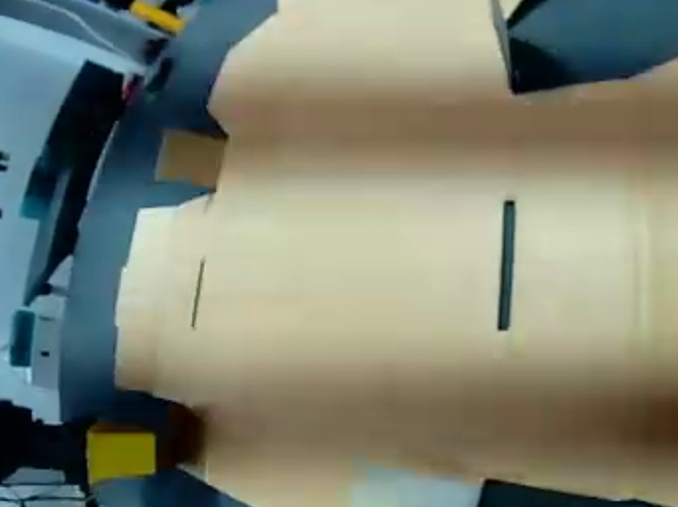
Prompt: Looking at this photo, is point (345, 80) or point (506, 123) farther from where the picture was taken? Answer in a sentence.
Response: I'd go with point (345, 80).

Prompt: Report the depth value at point (641, 54). Answer in a sentence.
Response: The depth is 4.5 inches.

Prompt: Could you estimate how far point (112, 96) is from the camera? Tell me briefly.
Response: 46.9 inches.

Prompt: Point (296, 101) is how far from the camera? Tell me briefly.
Response: Depth: 9.5 inches.

Prompt: What's the z-distance of point (163, 98) from the camera? Answer in a sentence.
Response: Its depth is about 19.2 inches.

Prompt: How far away from the viewer does point (454, 220) sit? Answer in a sentence.
Response: I'd estimate 5.7 inches.

Prompt: Point (454, 220) is how far from point (506, 123)? Tell me briefly.
Response: Around 1.7 inches, point to point.

Prompt: Estimate the distance that separates point (112, 96) and point (296, 101). Answer in a sentence.
Response: They're about 51.0 inches apart.

